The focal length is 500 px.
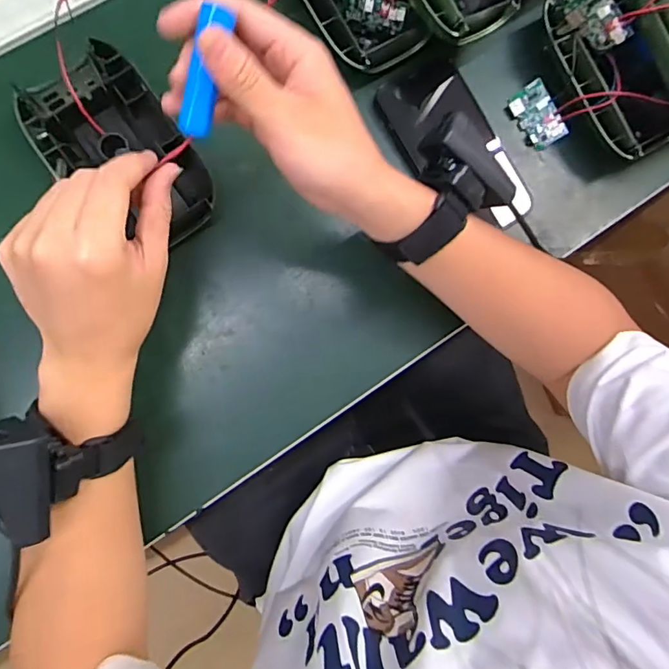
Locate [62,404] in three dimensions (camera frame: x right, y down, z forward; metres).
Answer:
(-0.168, 0.043, 0.307)

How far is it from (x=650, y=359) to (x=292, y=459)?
0.37m

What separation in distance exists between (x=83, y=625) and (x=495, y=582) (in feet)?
0.85

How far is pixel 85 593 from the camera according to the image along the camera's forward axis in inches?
12.54

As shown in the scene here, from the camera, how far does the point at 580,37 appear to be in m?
0.42

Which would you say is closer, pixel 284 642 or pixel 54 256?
pixel 54 256

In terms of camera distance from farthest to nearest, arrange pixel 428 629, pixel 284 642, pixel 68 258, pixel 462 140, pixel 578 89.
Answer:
pixel 578 89
pixel 284 642
pixel 462 140
pixel 428 629
pixel 68 258

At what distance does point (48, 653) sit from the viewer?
1.033 ft

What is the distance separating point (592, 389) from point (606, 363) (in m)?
0.02

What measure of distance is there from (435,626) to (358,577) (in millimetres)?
71

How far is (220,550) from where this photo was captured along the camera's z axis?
56.5 centimetres

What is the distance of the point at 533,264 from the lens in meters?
0.37

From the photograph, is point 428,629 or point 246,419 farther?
point 246,419

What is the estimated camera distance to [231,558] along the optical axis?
56.6 centimetres

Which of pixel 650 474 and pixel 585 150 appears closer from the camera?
pixel 650 474

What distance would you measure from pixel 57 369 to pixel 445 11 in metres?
0.38

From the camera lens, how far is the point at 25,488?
27.6 cm

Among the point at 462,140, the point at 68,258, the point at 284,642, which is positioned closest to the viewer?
the point at 68,258

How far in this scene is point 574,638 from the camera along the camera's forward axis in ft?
0.81

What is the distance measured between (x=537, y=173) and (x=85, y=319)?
0.40 metres

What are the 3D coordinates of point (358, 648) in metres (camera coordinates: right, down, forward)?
(0.014, 0.188, 0.297)

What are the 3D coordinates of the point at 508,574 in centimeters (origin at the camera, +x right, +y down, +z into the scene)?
(10.4, 14.3, 29.7)

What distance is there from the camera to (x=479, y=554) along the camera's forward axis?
32.4cm
